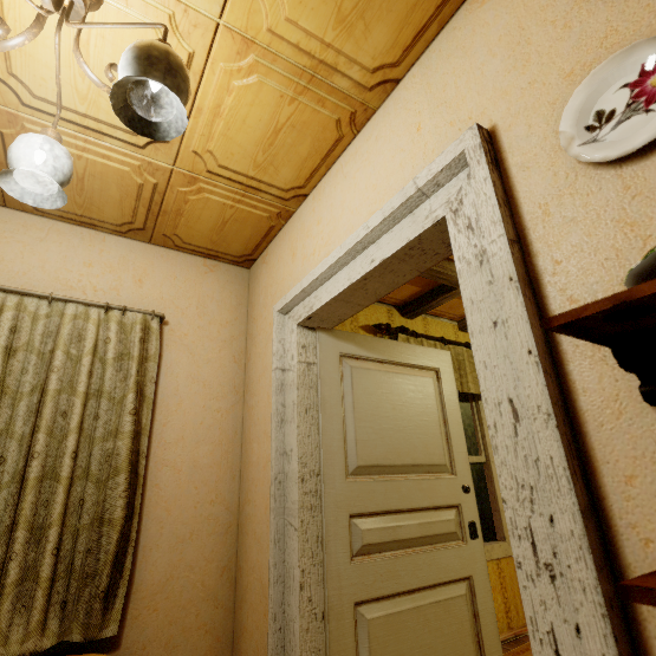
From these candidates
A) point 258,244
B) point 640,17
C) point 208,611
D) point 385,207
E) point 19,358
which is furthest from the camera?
point 258,244

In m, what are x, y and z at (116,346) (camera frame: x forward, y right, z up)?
(2.26, -1.28, -0.11)

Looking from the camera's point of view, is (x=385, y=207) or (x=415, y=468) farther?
(x=415, y=468)

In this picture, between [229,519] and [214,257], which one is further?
[214,257]

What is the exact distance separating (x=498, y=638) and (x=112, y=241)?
133 inches

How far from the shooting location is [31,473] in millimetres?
1873

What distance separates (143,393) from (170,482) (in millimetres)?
571

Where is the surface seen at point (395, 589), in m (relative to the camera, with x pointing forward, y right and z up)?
(1.91, 0.33, -1.29)

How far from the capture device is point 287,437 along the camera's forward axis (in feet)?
6.61

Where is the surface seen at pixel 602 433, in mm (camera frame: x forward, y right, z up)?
(822, 582, -223)

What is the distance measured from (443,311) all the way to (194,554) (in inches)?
124

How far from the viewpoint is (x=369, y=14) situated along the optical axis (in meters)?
1.43

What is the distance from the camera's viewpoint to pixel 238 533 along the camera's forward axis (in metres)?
2.39

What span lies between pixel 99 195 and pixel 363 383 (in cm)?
195

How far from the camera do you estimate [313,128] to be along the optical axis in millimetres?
1882

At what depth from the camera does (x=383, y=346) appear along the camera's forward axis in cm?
242

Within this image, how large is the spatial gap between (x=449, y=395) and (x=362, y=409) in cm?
77

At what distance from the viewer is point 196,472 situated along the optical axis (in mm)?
2388

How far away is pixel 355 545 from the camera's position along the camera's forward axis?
1887 mm

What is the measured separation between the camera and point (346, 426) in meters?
2.10

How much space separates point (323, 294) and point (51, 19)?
60.1 inches

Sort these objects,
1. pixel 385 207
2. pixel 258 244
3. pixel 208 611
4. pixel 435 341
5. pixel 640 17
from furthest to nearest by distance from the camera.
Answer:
1. pixel 435 341
2. pixel 258 244
3. pixel 208 611
4. pixel 385 207
5. pixel 640 17

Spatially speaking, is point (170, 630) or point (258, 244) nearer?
point (170, 630)
